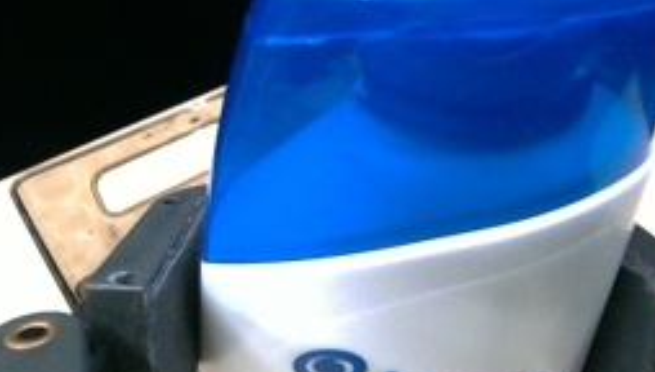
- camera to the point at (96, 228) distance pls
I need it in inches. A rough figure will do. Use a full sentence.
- From the viewpoint of this photo, the point at (96, 228) is 12 inches away.
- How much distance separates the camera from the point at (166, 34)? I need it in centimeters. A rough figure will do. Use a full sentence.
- From the viewpoint of this photo, the point at (166, 34) is 82 centimeters away.
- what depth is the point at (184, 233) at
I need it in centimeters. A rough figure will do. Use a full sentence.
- The camera sees the point at (184, 233) at a depth of 8 centimeters.
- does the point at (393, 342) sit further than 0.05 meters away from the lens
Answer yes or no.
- Yes
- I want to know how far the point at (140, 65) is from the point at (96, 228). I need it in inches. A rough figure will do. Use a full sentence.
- From the point at (140, 65) to the point at (96, 228) it is 22 inches.
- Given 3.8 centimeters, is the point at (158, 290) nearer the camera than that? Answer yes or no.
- No
